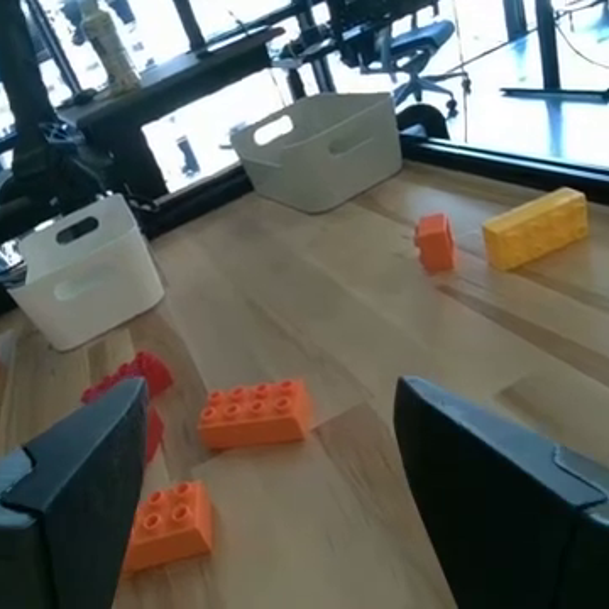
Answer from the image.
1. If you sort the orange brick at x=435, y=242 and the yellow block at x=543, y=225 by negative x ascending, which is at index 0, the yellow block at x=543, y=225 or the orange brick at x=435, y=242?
the yellow block
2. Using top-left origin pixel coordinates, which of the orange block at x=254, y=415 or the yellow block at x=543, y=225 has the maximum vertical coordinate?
the orange block
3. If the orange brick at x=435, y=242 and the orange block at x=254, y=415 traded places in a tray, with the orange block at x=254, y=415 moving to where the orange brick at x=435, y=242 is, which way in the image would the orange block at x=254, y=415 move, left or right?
right
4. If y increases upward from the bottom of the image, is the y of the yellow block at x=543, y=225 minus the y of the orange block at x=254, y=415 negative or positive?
positive
